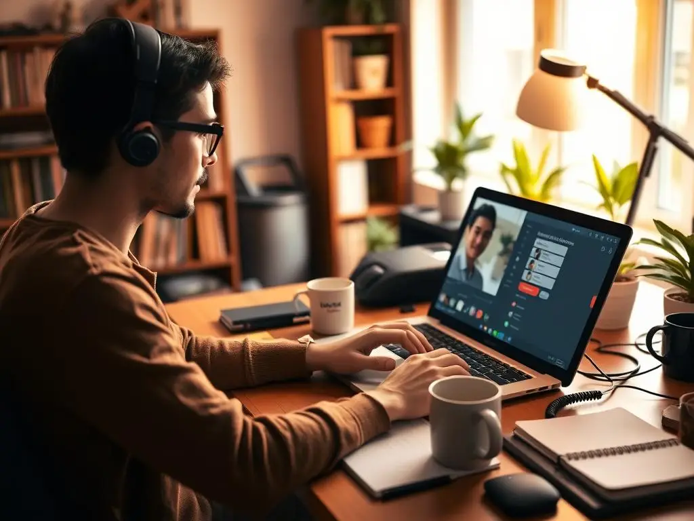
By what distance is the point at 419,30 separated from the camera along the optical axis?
3.61 meters

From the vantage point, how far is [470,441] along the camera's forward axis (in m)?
1.06

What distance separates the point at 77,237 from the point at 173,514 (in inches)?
17.4

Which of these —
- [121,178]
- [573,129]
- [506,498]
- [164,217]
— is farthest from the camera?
[164,217]

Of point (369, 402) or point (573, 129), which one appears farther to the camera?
point (573, 129)

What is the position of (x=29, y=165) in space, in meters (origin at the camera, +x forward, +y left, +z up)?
(3.37, 1.28, 0.38)

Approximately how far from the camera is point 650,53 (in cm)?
253

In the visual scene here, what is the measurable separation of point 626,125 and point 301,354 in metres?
1.75

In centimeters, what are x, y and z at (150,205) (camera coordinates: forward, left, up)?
(121, 29, 8)

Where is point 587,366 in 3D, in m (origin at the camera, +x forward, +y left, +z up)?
(1.43, -0.41, -0.18)

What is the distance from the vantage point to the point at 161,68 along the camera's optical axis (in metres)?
1.13

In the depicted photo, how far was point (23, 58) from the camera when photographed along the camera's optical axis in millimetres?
3244

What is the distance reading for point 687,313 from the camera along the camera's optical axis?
1420 millimetres

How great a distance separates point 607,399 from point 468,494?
37cm

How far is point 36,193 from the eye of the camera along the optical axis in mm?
3391

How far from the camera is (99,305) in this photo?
1005 mm

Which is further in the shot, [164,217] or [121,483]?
[164,217]

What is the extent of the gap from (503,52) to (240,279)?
4.91ft

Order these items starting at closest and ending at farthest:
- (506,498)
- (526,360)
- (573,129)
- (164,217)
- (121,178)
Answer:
(506,498) → (121,178) → (526,360) → (573,129) → (164,217)

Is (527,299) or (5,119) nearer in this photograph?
(527,299)

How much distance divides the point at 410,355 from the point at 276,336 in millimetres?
361

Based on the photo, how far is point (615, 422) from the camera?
1146 mm

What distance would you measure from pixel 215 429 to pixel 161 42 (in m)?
0.53
